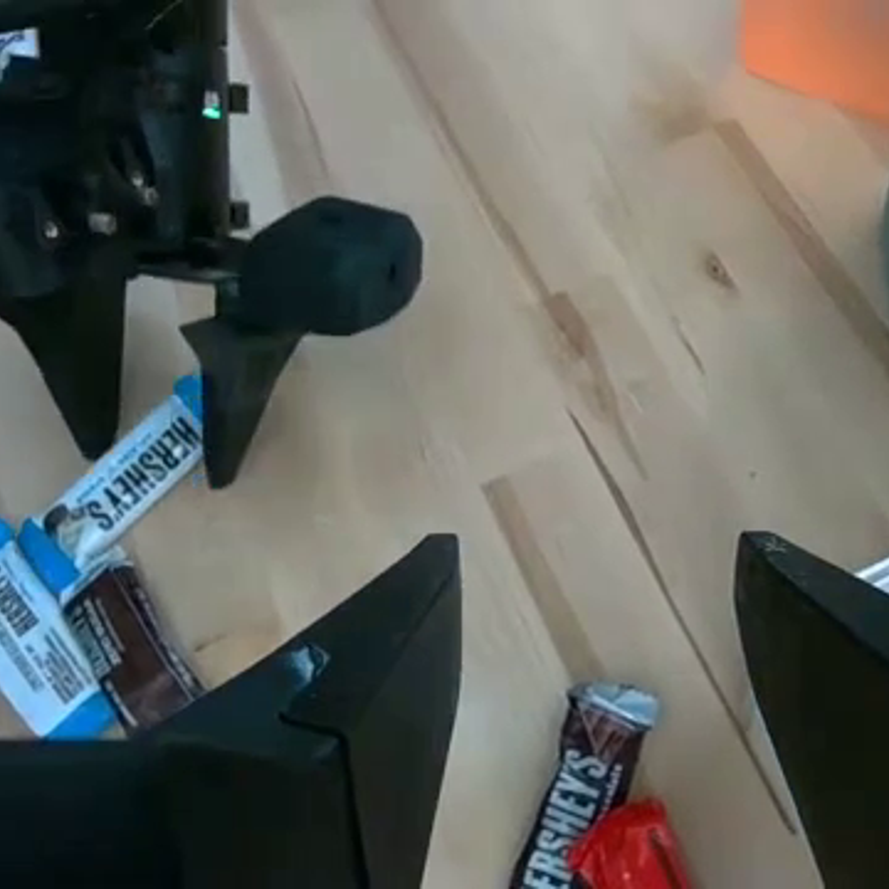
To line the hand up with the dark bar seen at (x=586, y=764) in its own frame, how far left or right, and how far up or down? Go 0.1 in right and 5.4 in down.
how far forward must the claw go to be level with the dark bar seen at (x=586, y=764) 4.4 in along the approach axis.
